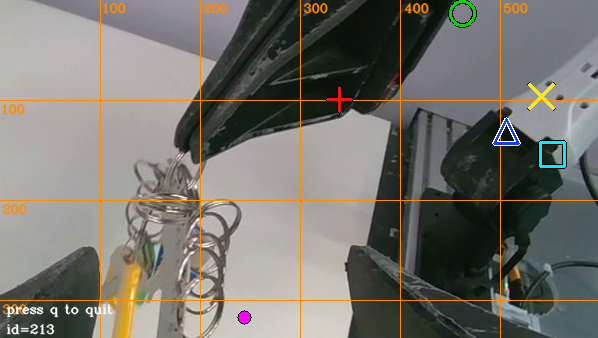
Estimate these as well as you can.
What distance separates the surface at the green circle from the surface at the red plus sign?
55.7 cm.

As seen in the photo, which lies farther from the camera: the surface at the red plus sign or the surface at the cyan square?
The surface at the cyan square.

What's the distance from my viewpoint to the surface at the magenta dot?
40.1 cm.

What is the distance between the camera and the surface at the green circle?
71.0 cm.

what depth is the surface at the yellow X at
44.2 cm.

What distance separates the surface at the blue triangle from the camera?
44.4 cm.

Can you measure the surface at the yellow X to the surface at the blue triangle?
3.7 cm.

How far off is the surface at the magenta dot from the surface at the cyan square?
27.6 cm.

